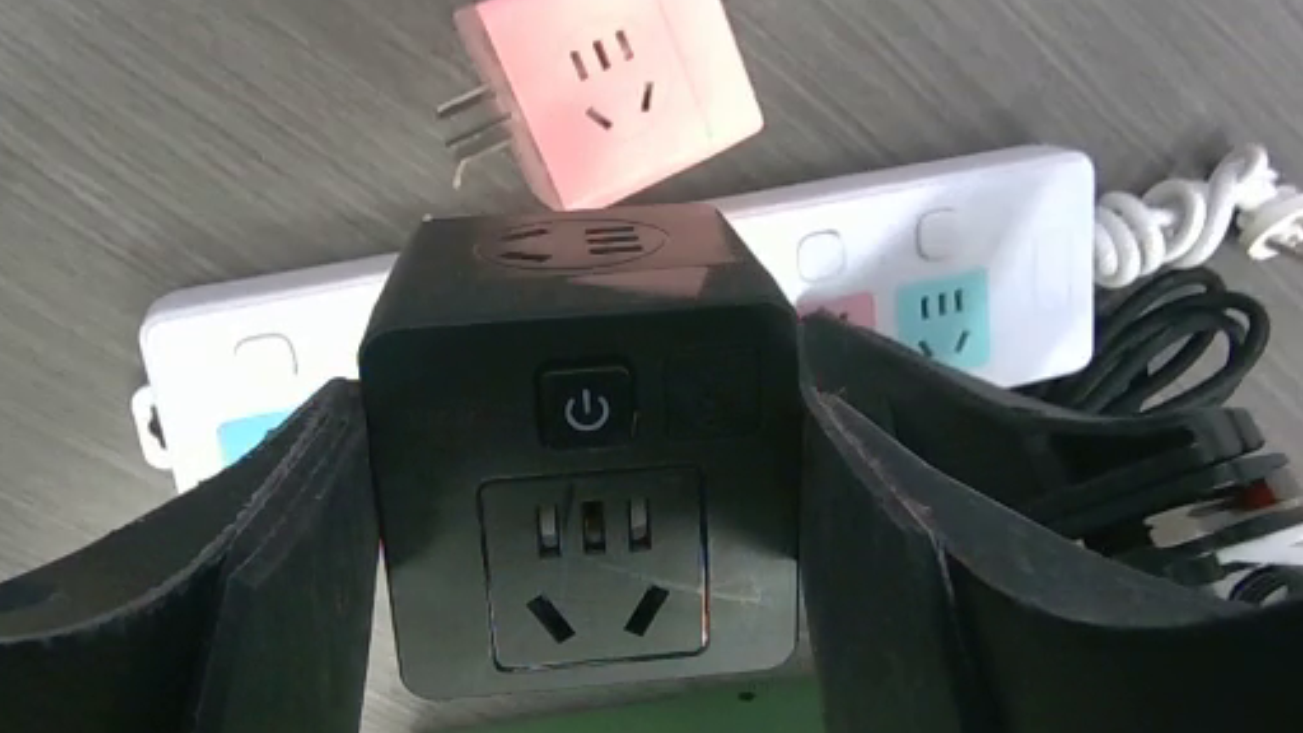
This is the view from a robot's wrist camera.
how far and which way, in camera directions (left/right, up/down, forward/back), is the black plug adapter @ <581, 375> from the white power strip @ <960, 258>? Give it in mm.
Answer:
116 to the left, 21 down, 192 back
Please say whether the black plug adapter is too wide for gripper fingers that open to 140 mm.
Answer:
No.
